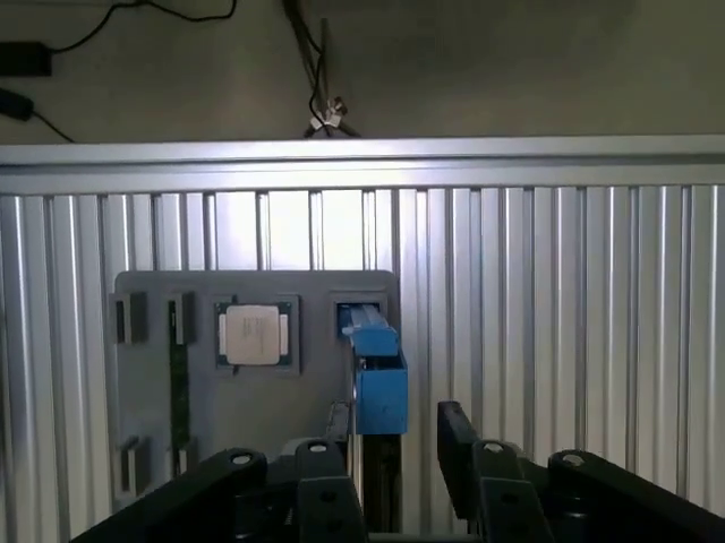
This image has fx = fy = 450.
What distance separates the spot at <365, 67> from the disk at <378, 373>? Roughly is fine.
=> 43 inches
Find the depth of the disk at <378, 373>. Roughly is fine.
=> 7 inches
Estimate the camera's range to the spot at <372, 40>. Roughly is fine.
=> 44 inches
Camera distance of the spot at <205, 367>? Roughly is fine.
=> 13 inches
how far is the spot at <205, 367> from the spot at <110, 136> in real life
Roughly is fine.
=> 42 inches
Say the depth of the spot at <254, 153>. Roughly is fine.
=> 13 inches
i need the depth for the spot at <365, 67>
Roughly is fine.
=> 44 inches
